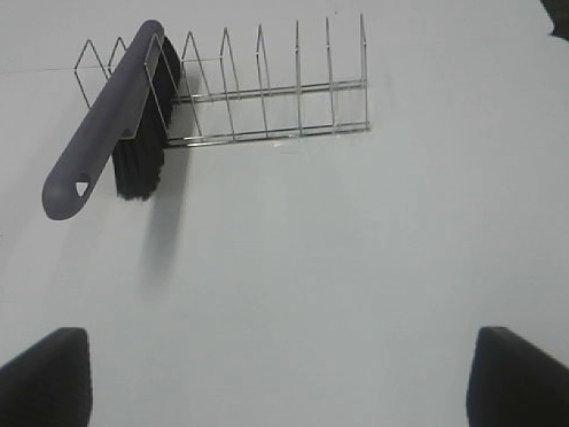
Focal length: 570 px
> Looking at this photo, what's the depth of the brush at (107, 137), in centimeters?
47.9 centimeters
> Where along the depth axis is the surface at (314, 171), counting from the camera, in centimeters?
59.7 centimeters
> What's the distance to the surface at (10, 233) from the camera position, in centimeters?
57.7 centimeters
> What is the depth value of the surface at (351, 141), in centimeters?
62.2 centimeters
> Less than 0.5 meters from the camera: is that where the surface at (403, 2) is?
No
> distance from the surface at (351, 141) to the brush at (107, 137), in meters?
0.263 meters
